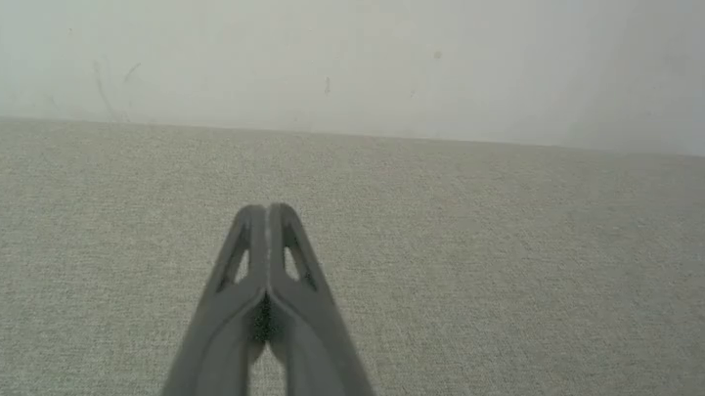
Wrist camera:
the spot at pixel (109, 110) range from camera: 0.53 meters
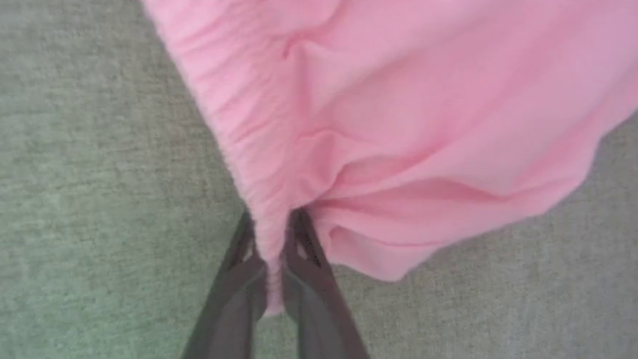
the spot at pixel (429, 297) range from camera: 0.12 meters
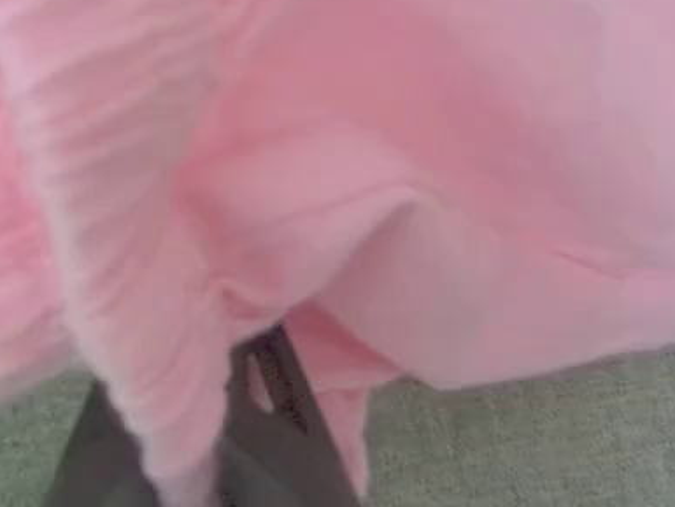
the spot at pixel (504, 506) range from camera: 0.15 meters
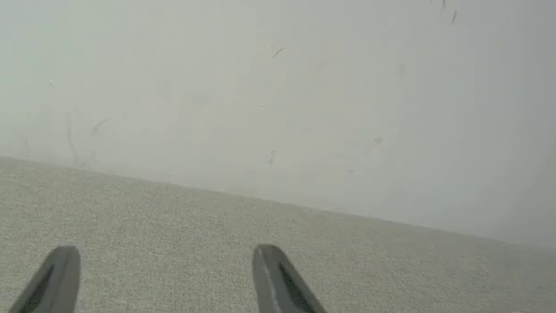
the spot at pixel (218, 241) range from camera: 0.34 meters
